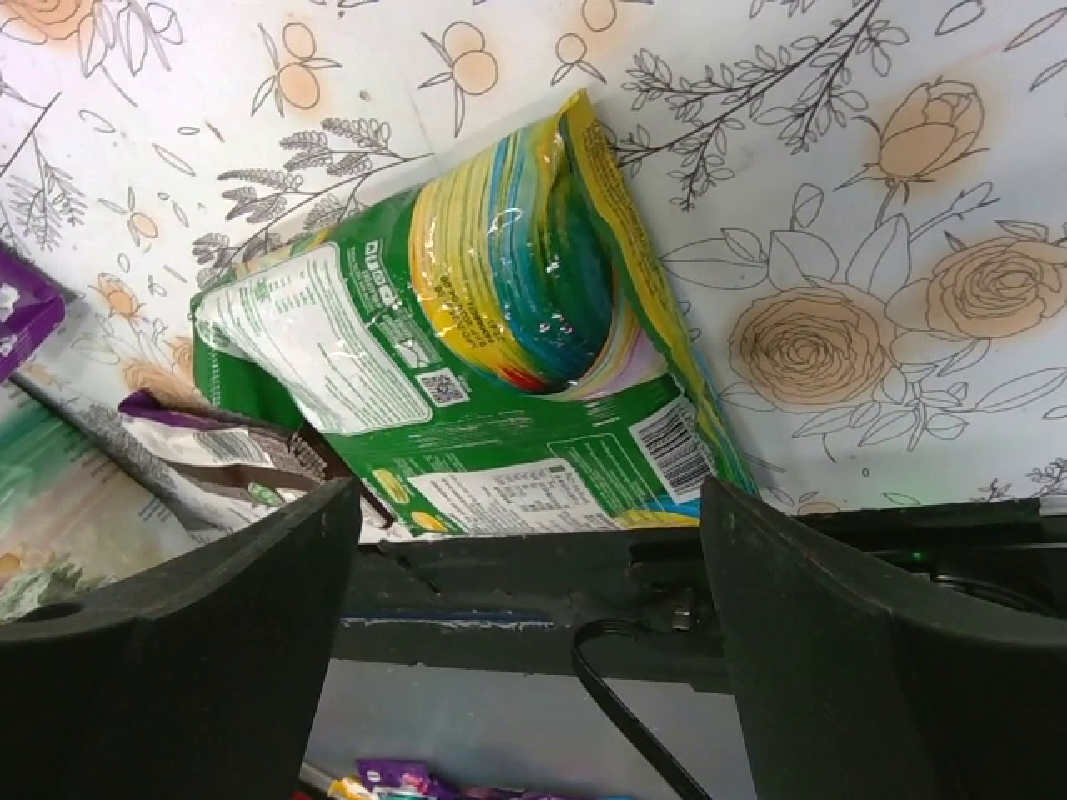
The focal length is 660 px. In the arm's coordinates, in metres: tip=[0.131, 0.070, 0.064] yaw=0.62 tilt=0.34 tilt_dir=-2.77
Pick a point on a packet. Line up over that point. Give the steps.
Packet: at (479, 340)
Going straight down, the gripper lands at: (567, 402)
Error right in the picture ~ -0.023 m
Error up in the picture ~ 0.016 m
Picture right, in the arm's axes = (cos(yaw), sin(yaw)) = (cos(0.62), sin(0.62)) = (0.814, 0.581)
Picture up, in the arm's axes = (-sin(yaw), cos(yaw)) = (-0.581, 0.814)
Move = error right * picture right + error up * picture up = -0.023 * (0.814, 0.581) + 0.016 * (-0.581, 0.814) = (-0.028, 0.000) m
Goal = tip + move = (0.131, 0.070) + (-0.028, 0.000) = (0.103, 0.070) m
Distance to move = sqrt((-0.028)**2 + 0.000**2) = 0.028 m
Lined up before the move (within 0.02 m)? 0.028 >= 0.02, so no
